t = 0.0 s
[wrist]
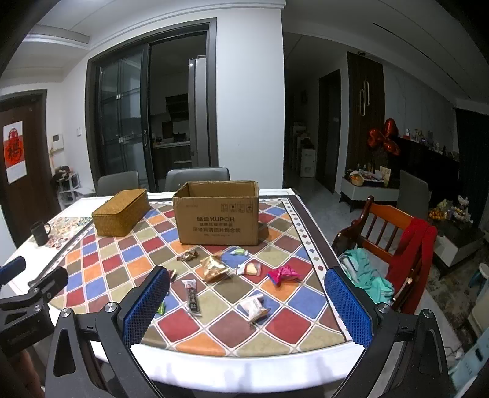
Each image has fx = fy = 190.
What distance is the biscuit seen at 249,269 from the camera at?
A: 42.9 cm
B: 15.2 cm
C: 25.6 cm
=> A
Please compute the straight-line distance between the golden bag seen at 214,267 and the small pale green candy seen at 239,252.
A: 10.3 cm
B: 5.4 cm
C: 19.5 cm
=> A
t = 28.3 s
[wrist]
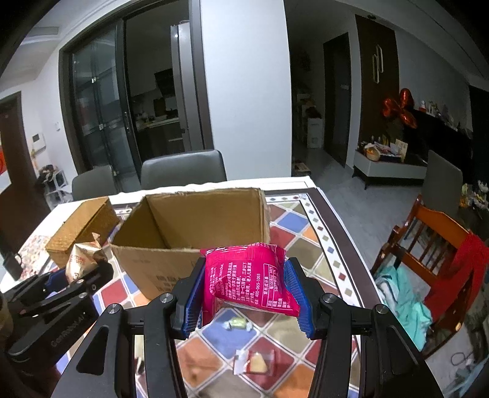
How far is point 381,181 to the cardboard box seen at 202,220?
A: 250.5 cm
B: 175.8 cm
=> A
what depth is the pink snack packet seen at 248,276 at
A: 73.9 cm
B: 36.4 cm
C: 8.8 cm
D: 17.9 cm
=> C
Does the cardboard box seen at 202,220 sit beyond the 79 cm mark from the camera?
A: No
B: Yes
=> A
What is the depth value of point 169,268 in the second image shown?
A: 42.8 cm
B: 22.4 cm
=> B
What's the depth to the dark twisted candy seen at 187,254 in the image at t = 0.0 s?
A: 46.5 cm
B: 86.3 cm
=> A
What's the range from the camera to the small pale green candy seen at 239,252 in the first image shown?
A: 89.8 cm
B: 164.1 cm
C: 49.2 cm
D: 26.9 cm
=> C
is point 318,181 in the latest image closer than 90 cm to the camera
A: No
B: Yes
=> A
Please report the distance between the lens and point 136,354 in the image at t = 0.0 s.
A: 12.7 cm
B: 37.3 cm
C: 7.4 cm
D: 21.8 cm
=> D
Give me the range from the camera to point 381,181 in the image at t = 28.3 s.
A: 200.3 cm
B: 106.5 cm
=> A
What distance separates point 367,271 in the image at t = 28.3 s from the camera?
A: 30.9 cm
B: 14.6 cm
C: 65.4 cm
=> A
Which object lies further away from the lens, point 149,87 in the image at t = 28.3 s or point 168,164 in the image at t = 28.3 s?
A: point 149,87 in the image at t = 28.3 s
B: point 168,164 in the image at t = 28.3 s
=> A
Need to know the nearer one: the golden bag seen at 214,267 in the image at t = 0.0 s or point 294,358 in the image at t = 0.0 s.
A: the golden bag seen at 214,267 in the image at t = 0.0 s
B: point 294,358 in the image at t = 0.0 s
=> B
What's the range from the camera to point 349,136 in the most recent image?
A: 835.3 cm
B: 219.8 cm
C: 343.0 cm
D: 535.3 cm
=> B
